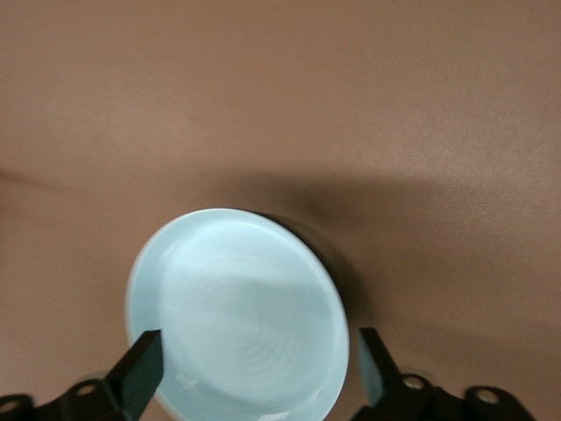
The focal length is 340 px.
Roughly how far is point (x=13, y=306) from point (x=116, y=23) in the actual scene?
0.310 m.
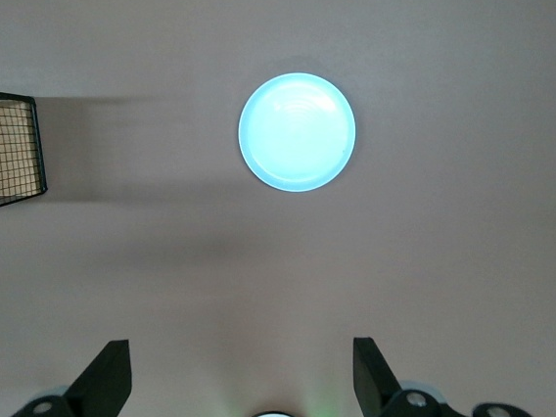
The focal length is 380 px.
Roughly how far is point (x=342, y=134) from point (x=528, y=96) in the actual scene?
0.301 m.
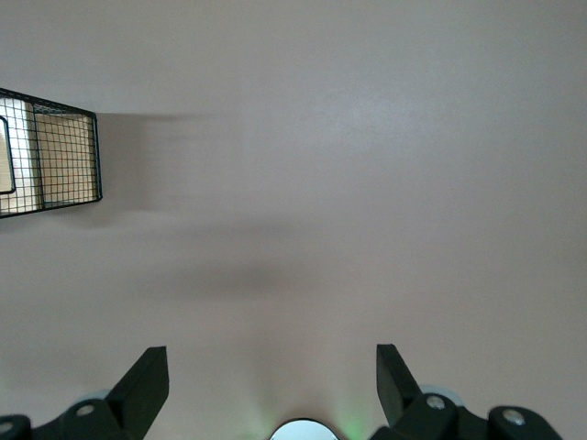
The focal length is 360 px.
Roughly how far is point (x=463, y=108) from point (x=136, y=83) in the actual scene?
0.570 m.
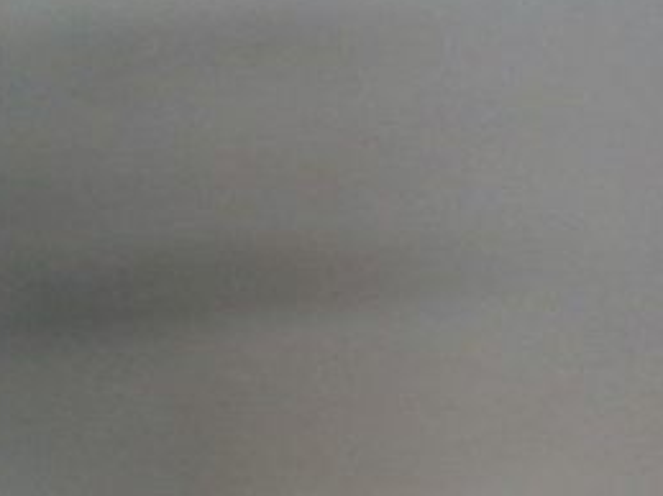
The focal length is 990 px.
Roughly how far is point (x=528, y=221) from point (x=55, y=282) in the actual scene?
0.246 m.
